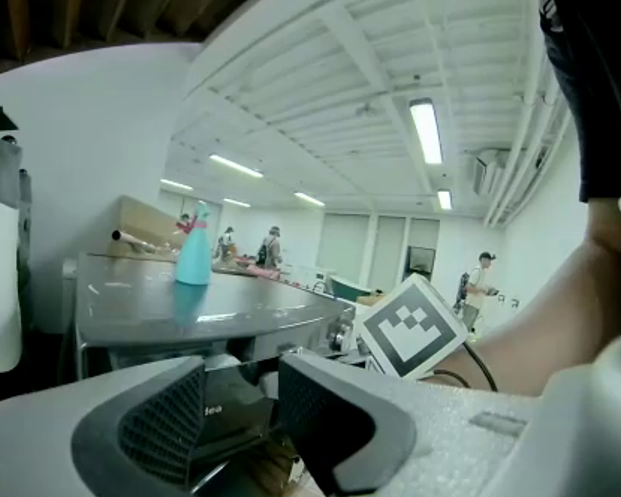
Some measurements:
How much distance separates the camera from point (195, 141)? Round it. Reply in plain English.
Roughly 3.5 m.
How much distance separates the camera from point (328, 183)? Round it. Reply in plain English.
Roughly 4.9 m.
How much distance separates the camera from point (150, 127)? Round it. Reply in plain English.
Roughly 1.3 m.
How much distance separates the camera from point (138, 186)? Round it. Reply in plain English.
Roughly 1.3 m.
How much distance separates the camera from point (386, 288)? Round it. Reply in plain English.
Roughly 5.4 m.
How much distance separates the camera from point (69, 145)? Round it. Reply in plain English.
Roughly 0.8 m.
